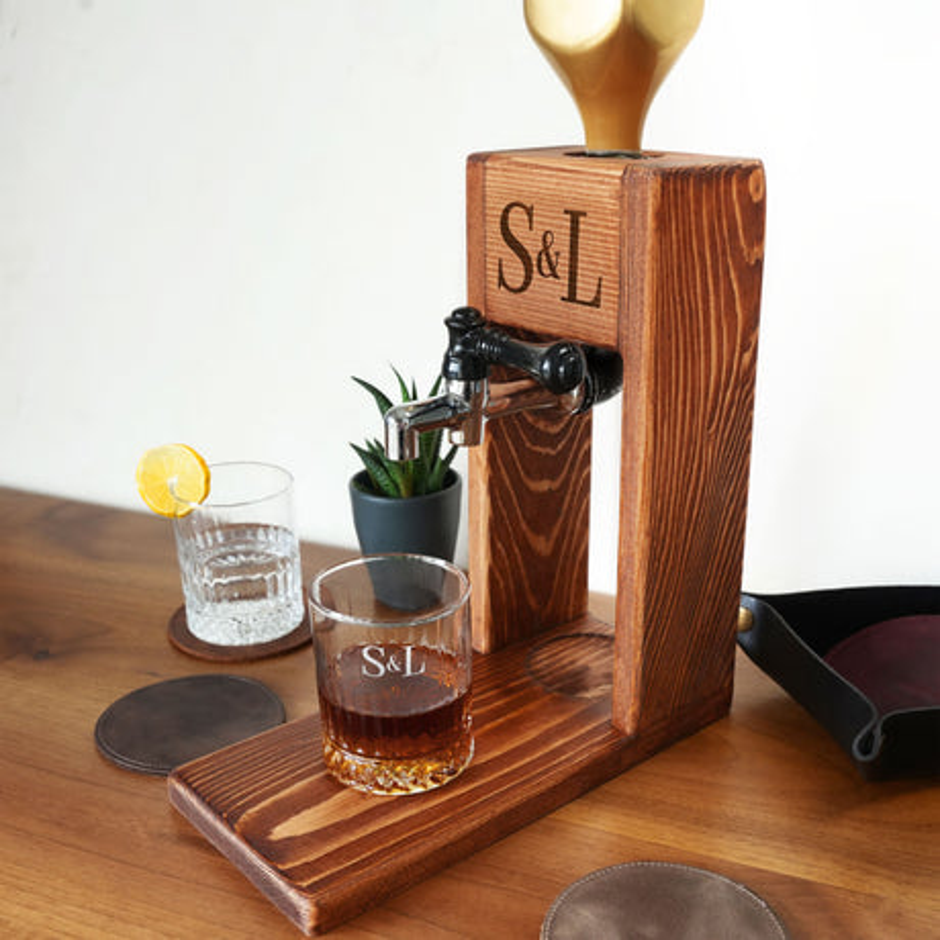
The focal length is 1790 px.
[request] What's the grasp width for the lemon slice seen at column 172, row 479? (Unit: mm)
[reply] About 41 mm, judging by the image.
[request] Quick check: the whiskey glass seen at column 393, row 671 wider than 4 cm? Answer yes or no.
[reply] Yes.
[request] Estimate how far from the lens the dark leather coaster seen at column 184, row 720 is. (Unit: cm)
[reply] I'd estimate 94.3 cm.
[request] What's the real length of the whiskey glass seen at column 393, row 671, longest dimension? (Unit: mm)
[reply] Looks like 114 mm.
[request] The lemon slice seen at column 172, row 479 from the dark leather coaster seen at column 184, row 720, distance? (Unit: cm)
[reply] Just about 15.5 cm.
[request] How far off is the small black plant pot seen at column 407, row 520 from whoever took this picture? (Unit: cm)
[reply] It's roughly 102.1 cm from the lens.
